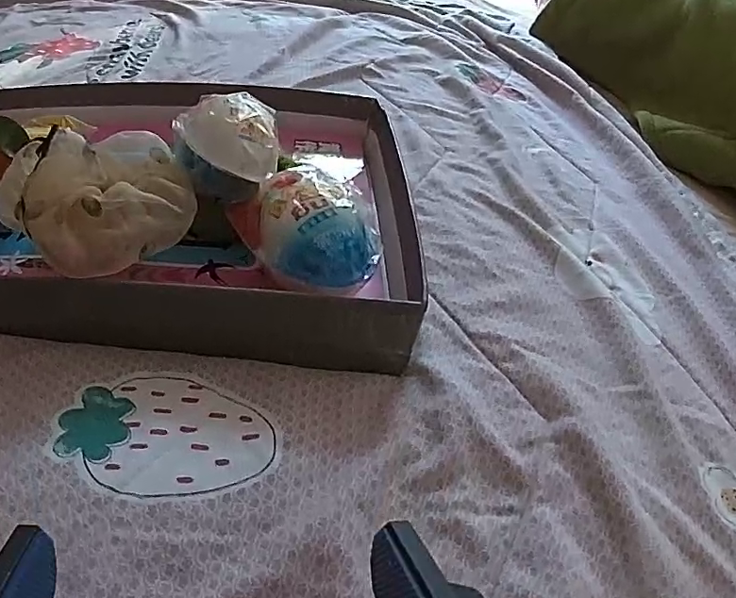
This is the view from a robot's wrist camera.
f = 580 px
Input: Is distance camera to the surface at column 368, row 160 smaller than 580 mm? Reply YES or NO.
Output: YES
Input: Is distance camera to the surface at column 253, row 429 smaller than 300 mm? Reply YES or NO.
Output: YES
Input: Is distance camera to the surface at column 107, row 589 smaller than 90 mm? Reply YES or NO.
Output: NO
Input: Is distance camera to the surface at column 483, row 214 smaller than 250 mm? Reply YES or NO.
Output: NO
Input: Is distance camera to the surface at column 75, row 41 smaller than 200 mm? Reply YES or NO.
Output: NO
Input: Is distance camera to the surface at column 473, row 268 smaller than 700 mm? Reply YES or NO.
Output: YES
